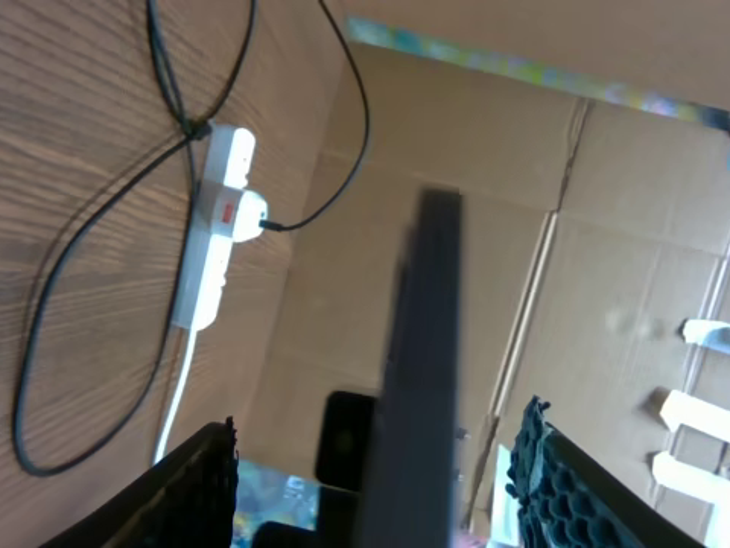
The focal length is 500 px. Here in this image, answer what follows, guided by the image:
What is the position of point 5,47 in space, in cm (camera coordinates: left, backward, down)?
(17.3, -23.4, -10.8)

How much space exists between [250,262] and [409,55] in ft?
1.633

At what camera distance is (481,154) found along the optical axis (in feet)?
2.912

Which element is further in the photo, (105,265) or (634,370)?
(634,370)

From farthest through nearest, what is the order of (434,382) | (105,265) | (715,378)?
(715,378), (105,265), (434,382)

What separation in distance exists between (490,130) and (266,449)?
72.2cm

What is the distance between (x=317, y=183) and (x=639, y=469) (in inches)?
30.48

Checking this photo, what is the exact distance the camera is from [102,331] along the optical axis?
1.240 ft

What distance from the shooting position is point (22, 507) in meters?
0.338

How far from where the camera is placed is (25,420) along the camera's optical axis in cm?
31.9

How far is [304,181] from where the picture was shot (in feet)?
2.824

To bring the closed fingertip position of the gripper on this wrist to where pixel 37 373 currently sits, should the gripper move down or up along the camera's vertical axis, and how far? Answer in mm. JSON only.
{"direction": "down", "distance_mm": 31}

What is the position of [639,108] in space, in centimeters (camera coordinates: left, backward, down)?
(-48.1, -86.1, -28.9)

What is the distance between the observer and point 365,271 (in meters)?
0.913

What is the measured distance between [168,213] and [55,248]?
129 millimetres

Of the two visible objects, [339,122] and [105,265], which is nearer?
[105,265]

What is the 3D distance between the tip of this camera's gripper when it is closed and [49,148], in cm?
27.6

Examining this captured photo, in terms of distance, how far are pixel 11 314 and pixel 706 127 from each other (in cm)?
101.7

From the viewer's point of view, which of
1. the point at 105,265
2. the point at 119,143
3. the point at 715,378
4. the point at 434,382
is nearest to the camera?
the point at 434,382

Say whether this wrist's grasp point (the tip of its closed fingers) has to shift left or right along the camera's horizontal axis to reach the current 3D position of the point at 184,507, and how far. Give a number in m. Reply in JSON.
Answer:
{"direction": "left", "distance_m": 0.022}

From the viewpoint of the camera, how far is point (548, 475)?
0.077 m

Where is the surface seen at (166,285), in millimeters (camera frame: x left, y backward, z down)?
(186, -462, 11)

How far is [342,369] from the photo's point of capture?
92.1cm

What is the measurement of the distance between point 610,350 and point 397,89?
1.980 feet

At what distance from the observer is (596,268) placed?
870mm

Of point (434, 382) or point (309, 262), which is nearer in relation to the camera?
point (434, 382)

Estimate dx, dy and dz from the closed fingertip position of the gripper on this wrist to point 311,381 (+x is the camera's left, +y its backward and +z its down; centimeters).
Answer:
(10.0, -83.3, 16.7)
